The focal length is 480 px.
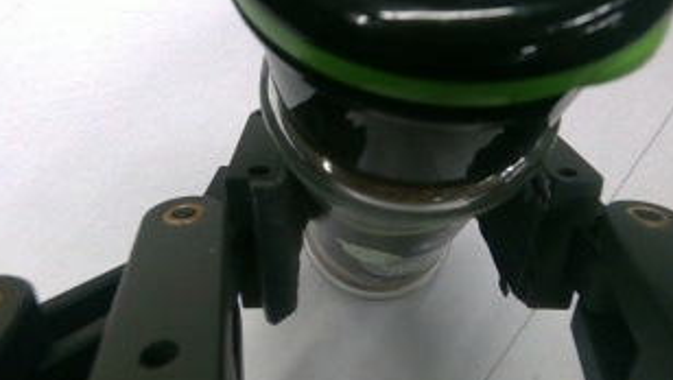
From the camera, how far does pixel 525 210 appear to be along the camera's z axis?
6.7 cm

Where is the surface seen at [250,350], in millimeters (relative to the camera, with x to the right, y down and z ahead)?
(-23, 42, 127)

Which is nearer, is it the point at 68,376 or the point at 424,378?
the point at 68,376

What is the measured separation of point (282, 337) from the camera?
0.128 meters

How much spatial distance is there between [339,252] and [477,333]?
0.060 meters

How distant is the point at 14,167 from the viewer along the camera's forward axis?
0.484 feet

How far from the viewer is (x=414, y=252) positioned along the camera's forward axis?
0.079 metres

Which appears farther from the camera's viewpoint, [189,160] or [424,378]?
[189,160]

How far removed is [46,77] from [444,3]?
165mm

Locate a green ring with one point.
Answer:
[442,88]

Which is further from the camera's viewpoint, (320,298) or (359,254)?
(320,298)

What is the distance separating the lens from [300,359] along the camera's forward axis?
0.126 metres

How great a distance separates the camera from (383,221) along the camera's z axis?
0.062 metres

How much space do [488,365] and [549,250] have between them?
0.237 feet

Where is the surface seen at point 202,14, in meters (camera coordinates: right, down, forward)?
(-0.047, -0.062, 0.168)

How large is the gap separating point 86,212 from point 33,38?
7.0cm

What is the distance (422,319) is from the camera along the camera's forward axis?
0.128 m

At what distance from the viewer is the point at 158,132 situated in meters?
0.151

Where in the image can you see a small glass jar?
(387, 210)
